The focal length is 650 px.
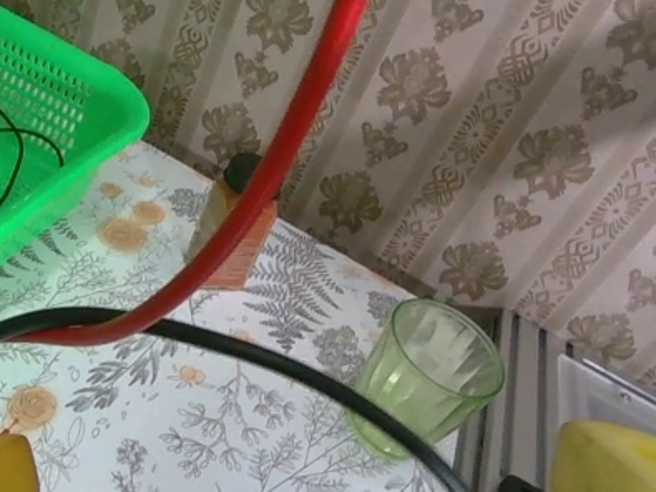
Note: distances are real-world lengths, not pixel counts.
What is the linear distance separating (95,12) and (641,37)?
1.660ft

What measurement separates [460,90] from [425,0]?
83mm

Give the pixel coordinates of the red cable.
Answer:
[309, 90]

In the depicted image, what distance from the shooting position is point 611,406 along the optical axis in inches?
24.37

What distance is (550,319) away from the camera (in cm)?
66.2

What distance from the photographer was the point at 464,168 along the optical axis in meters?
0.610

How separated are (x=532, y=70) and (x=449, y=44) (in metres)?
0.073

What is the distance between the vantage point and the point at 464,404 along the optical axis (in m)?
0.404

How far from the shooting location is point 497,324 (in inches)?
25.94

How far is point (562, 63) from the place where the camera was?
54.5cm

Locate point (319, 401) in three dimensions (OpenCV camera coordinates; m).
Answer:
(-0.007, 0.112, 0.471)

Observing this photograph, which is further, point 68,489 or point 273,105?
point 273,105

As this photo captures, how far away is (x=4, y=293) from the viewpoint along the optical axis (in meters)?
0.420

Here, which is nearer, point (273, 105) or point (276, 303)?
point (276, 303)

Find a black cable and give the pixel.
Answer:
[293,364]

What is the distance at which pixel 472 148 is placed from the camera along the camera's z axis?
1.967 feet

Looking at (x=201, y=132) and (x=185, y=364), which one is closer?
(x=185, y=364)

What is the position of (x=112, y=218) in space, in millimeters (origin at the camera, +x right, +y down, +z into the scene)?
(-178, -22, 521)

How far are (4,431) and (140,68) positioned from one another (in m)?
0.430
